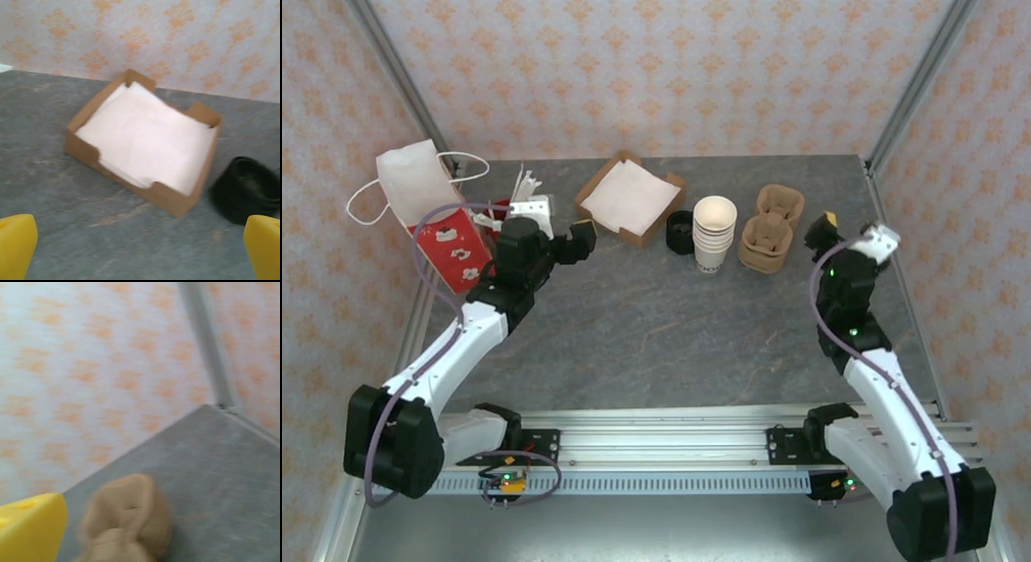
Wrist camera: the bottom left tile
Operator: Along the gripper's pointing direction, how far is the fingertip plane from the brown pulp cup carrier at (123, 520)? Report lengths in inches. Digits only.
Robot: 7.5
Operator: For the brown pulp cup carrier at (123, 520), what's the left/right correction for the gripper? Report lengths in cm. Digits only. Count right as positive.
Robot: -7.9
